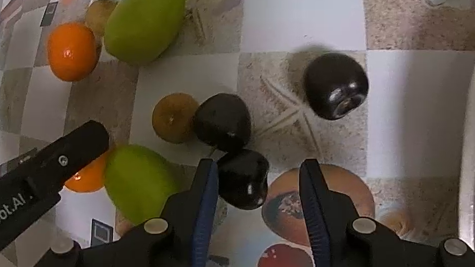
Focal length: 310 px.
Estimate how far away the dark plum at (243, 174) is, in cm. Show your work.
True size ≈ 2.7 cm
Opposite edges: (243, 149), (243, 210)
Size in the image = 210 - 149 = 61 px
Depth = focal length × true size / size in the image = 310 × 2.7 / 61 = 13.7 cm
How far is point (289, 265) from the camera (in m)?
0.13
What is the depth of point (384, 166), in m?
0.13
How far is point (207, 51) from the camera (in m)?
0.17
